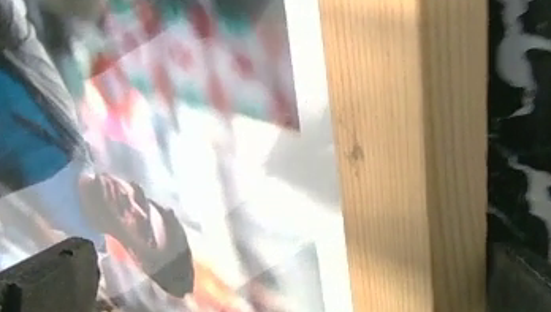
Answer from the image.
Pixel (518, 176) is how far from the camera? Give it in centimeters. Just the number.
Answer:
13.9
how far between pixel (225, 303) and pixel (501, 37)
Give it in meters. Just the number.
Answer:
0.128
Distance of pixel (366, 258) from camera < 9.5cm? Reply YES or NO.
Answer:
NO.
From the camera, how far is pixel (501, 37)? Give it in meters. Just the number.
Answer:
0.128
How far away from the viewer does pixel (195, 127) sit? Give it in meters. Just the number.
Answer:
0.191
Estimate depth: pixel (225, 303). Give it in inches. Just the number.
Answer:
8.6
